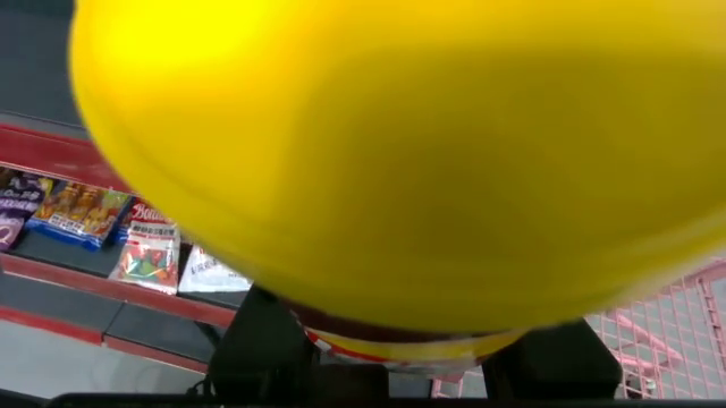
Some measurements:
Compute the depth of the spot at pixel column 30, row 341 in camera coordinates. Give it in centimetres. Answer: 107.0
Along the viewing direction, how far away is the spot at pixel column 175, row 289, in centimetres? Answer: 65.2
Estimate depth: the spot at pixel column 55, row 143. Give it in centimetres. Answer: 28.9
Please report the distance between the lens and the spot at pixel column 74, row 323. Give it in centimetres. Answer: 101.5
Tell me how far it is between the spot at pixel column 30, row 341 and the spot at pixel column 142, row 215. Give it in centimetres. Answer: 75.8
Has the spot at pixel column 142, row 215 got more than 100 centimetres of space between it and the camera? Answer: no
